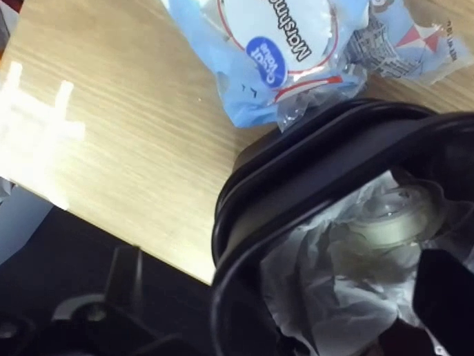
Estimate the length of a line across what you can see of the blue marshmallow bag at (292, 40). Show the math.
True size ≈ 19.9 cm
Edge pixels: (188, 40), (459, 40)
Size in the image = 459 - 188 = 271 px
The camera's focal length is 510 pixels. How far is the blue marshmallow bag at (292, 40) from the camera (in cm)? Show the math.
Depth = focal length × true size / size in the image = 510 × 19.9 / 271 = 37.5 cm
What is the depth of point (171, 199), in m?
0.470
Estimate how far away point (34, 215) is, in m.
1.069
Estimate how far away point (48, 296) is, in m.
1.395
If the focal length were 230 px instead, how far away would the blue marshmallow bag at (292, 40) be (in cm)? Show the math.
Depth = focal length × true size / size in the image = 230 × 19.9 / 271 = 16.9 cm
